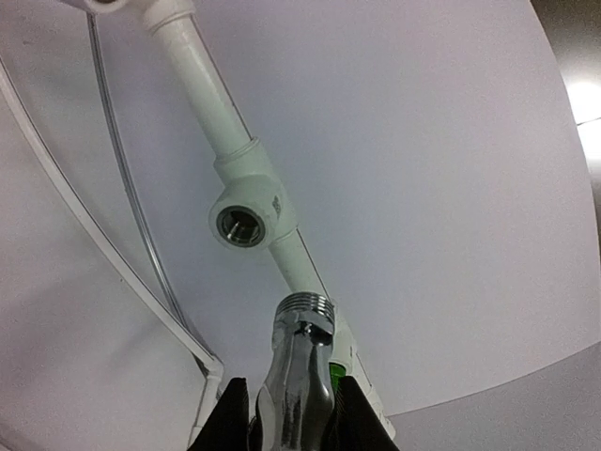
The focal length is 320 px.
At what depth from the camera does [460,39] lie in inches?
18.33

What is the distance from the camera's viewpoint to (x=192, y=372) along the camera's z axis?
2.020ft

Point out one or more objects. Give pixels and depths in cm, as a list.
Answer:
- open tee fitting [242,224]: 18.2 cm
- silver chrome faucet [299,370]: 7.7 cm

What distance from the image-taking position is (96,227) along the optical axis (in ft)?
1.599

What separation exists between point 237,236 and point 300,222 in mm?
410

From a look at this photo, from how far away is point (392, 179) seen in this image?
542mm

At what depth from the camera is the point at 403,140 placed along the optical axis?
0.525 metres

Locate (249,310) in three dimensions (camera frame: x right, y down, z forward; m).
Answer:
(-0.092, 0.174, 0.648)

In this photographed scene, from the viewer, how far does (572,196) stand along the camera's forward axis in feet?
1.532

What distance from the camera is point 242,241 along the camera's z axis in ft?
0.599

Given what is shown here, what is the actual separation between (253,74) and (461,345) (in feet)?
2.196

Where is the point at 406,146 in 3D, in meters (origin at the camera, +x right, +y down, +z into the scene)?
(0.194, -0.138, 0.526)

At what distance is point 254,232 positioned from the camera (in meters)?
0.181

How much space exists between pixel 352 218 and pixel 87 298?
47.1 centimetres

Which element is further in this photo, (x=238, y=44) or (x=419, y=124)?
(x=238, y=44)

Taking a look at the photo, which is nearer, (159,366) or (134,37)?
(159,366)

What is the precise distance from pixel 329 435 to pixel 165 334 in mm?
602

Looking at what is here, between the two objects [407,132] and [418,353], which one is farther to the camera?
[418,353]
